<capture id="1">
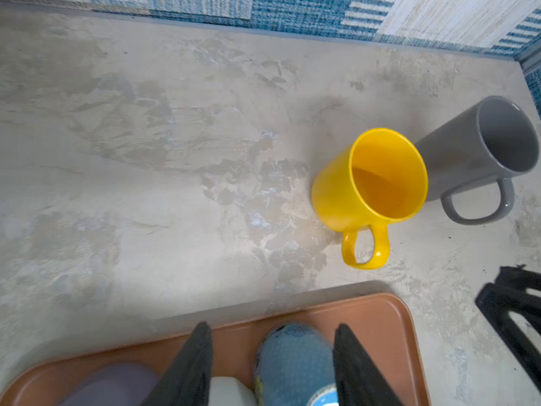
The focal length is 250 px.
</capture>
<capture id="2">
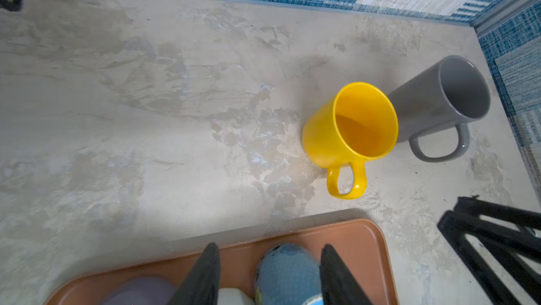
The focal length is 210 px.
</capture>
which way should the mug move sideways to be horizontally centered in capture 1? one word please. Left.
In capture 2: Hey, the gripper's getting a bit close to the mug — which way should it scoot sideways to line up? Right.
